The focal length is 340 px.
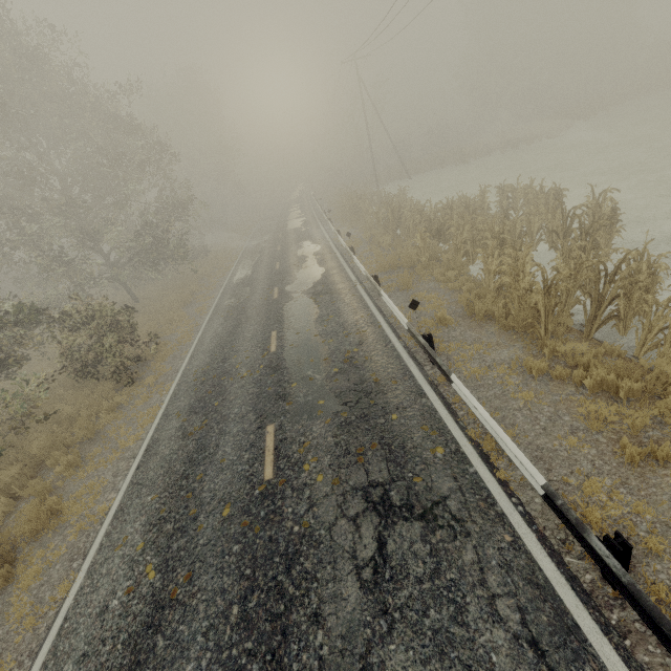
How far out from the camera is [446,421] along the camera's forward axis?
21.2 feet

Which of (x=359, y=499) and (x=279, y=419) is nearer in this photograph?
(x=359, y=499)

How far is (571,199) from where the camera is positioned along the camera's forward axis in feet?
55.4

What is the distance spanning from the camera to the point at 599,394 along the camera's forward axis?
241 inches

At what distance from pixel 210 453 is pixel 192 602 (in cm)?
307

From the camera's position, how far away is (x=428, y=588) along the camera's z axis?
165 inches

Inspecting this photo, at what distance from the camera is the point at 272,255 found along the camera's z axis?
77.6 feet

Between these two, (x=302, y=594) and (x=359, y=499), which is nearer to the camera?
(x=302, y=594)

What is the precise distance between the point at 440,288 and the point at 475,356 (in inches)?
168

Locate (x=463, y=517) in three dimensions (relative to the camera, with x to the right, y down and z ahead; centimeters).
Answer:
(185, 262, 483)

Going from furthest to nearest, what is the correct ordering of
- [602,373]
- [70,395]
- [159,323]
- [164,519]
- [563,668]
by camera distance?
[159,323] > [70,395] > [164,519] > [602,373] > [563,668]

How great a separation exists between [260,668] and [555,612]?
345cm

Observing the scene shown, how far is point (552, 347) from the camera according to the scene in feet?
23.6

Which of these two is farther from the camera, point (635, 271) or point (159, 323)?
point (159, 323)

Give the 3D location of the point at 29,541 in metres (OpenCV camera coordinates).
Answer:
(-6.74, 4.54, 7.39)

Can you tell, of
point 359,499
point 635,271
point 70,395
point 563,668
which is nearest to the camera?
point 563,668

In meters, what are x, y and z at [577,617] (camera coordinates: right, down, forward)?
(2.62, 3.05, 3.63)

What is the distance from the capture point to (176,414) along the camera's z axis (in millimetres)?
9562

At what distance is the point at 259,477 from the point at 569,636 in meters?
4.97

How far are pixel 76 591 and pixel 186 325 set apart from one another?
12542mm

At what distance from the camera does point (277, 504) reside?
5875 millimetres

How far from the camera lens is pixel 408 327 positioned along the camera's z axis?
8445 millimetres
